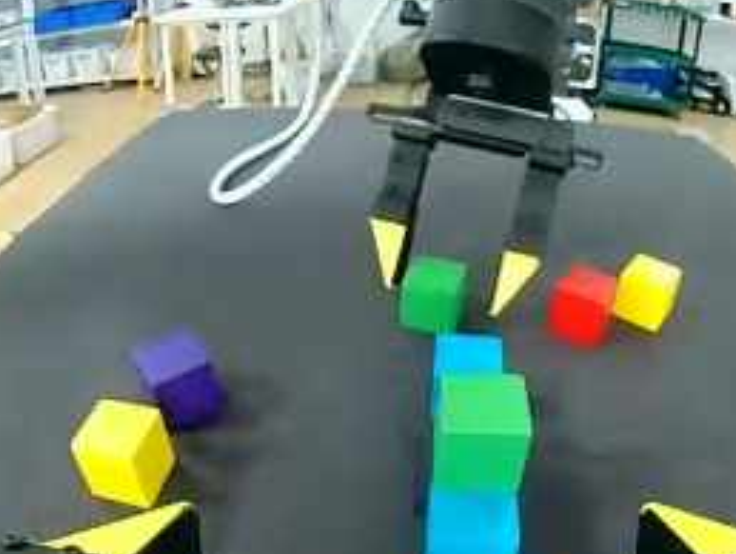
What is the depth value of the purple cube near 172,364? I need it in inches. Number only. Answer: 9.7
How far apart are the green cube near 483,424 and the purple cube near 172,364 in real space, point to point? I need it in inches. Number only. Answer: 5.7
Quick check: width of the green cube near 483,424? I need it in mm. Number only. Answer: 31
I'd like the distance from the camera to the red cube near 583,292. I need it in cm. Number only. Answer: 32.2
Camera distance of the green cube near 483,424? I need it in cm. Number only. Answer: 19.0
